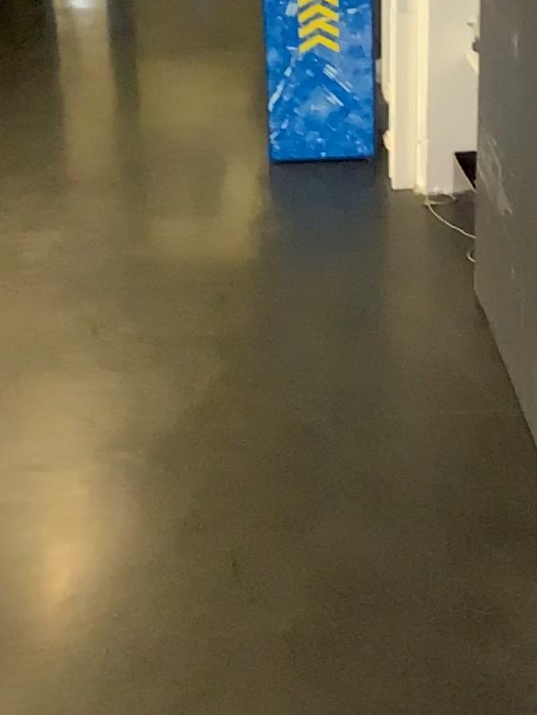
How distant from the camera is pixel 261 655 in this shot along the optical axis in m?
2.52

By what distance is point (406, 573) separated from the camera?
2.72m

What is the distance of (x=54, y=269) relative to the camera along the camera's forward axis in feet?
13.2

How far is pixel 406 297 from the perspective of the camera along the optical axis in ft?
12.5

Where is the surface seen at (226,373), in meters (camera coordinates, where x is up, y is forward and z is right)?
(-0.04, 3.46, -0.10)

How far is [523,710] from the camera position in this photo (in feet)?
7.72

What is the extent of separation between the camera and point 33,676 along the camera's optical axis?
2.49m

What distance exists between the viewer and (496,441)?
10.3 ft

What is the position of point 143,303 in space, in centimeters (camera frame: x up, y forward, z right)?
(14, 382, -32)

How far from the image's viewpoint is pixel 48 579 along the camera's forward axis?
2740 mm

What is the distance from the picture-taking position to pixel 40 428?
10.7 feet
